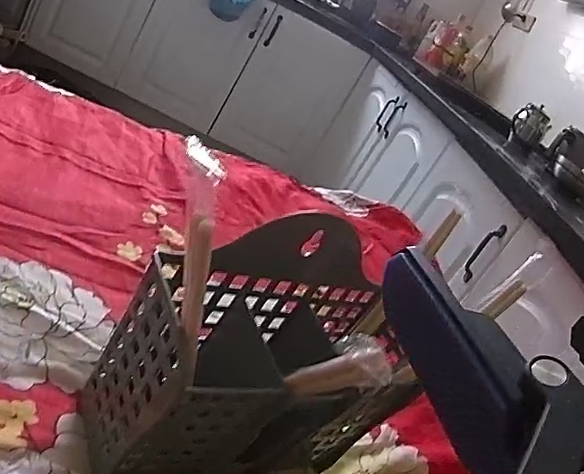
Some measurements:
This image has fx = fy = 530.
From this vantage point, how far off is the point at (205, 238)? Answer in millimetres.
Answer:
184
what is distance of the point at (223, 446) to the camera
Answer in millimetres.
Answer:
268
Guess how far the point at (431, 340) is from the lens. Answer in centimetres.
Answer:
10.1
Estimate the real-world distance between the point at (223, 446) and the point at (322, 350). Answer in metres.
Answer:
0.077
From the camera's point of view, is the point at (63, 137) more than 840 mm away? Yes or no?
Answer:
no
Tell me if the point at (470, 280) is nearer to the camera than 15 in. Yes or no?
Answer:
no
